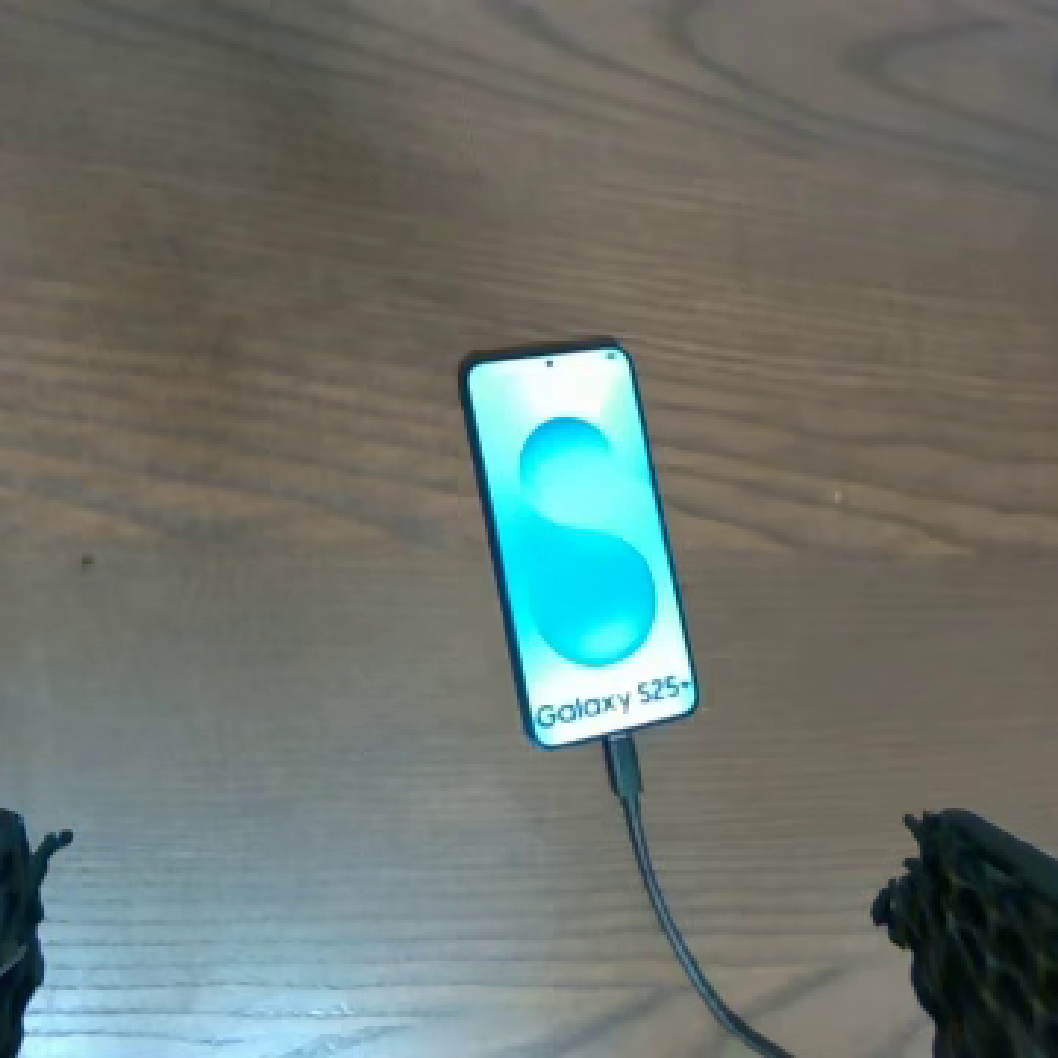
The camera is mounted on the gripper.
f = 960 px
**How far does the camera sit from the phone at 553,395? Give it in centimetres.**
39.1cm

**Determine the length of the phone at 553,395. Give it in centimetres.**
15.8cm

